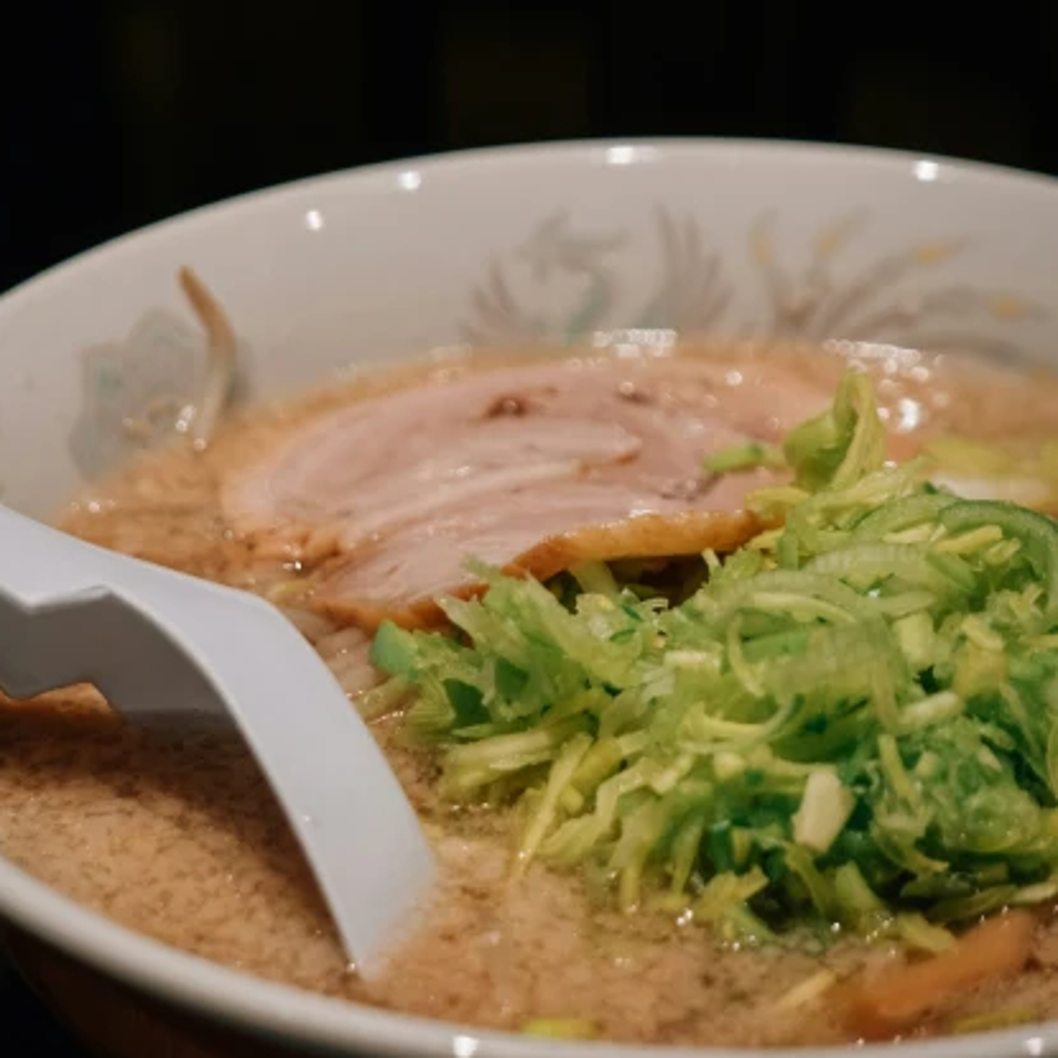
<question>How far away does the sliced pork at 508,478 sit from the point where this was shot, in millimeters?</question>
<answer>418 mm</answer>
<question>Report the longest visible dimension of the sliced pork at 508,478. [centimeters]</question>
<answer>8.5 cm</answer>
